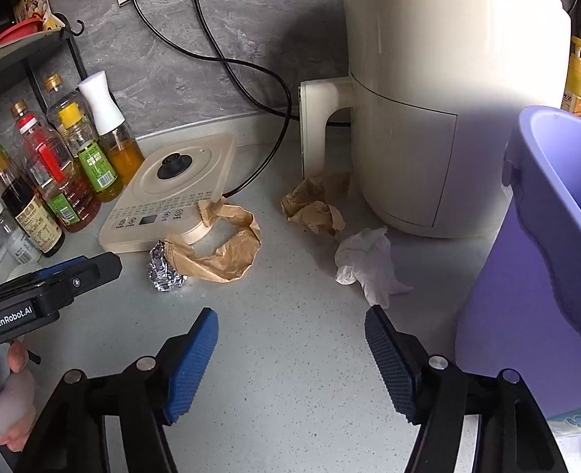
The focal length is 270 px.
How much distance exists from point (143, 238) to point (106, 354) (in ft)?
0.442

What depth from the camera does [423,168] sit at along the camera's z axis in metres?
0.187

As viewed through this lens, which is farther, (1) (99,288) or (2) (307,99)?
(1) (99,288)

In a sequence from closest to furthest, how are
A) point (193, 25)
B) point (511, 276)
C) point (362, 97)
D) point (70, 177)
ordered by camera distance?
point (511, 276)
point (362, 97)
point (193, 25)
point (70, 177)

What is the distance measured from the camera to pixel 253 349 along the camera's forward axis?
0.202 meters

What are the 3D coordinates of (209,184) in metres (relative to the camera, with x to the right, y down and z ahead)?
(-0.098, -0.062, 0.314)

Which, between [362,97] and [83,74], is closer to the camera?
[362,97]

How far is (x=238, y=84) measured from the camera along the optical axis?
352 mm

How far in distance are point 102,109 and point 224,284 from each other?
0.342 meters

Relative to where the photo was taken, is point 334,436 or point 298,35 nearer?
point 334,436

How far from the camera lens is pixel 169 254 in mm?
214

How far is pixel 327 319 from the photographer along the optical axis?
0.691 ft

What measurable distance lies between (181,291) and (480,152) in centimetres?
28.8

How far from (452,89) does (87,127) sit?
46.7 centimetres

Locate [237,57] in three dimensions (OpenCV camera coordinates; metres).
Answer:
(-0.076, -0.260, 0.328)

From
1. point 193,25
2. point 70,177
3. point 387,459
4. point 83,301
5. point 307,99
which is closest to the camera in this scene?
point 387,459

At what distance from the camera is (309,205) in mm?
256

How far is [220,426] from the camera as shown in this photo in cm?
16.1

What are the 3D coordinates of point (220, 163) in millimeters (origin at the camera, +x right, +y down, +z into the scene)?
(-92, -96, 343)

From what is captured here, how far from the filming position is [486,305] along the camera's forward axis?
0.120 meters

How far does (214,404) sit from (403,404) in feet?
0.529

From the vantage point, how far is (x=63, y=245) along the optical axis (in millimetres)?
341

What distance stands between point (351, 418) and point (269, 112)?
15.41 inches
